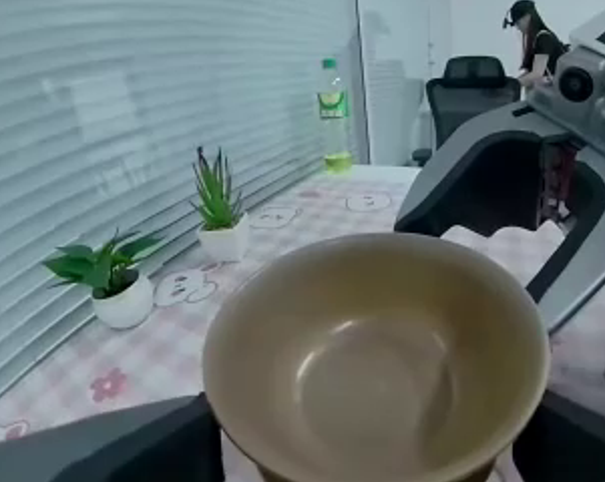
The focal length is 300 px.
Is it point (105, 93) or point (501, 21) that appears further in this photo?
point (501, 21)

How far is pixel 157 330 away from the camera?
0.294 m

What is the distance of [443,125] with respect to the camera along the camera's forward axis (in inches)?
58.65

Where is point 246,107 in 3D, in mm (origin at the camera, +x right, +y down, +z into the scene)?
(-106, -238, 523)

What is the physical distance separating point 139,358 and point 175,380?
0.054 meters

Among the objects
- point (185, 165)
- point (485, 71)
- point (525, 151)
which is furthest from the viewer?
point (485, 71)

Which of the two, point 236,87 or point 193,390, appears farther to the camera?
point 236,87

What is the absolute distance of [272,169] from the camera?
0.609 meters

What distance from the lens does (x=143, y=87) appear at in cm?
36.4

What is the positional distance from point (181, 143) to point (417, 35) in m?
1.467

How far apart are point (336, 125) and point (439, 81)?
1248mm

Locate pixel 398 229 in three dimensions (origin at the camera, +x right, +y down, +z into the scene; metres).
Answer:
(0.049, -0.006, 0.149)

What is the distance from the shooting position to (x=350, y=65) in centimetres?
78.2

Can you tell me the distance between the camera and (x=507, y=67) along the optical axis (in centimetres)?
209.6

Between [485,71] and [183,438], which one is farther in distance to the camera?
[485,71]

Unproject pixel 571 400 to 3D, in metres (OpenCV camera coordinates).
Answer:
(0.076, 0.049, 0.061)

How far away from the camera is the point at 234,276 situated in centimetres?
35.9

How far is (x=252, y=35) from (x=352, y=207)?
36.4cm

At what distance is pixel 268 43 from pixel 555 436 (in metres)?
0.655

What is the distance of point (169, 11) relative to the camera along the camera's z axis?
35.7 centimetres

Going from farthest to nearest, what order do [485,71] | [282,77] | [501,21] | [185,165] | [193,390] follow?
[501,21], [485,71], [282,77], [185,165], [193,390]

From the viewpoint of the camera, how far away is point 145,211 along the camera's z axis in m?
0.402

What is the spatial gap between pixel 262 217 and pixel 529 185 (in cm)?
40.4
